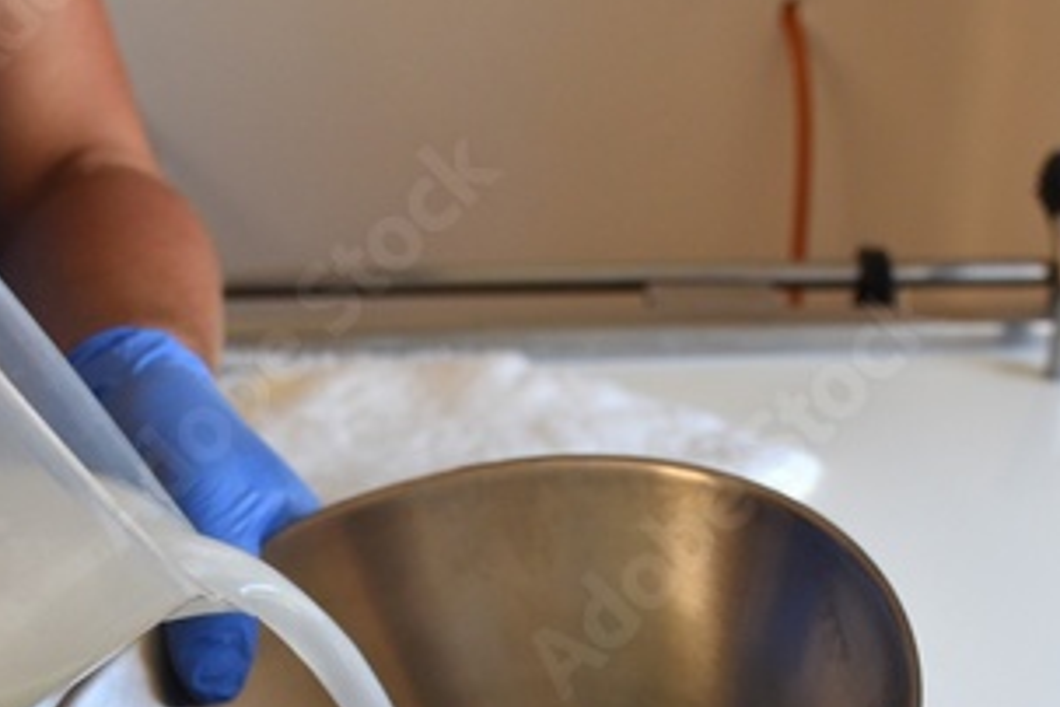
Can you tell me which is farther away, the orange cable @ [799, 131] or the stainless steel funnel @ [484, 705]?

Seen from the camera, of the orange cable @ [799, 131] and the stainless steel funnel @ [484, 705] the further one is the orange cable.

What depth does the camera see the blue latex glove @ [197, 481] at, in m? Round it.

The blue latex glove @ [197, 481] lies at roughly 0.96 meters from the camera.

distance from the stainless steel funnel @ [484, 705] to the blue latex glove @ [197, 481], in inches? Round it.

The distance from the stainless steel funnel @ [484, 705] to the blue latex glove @ [197, 481] is 6 inches.

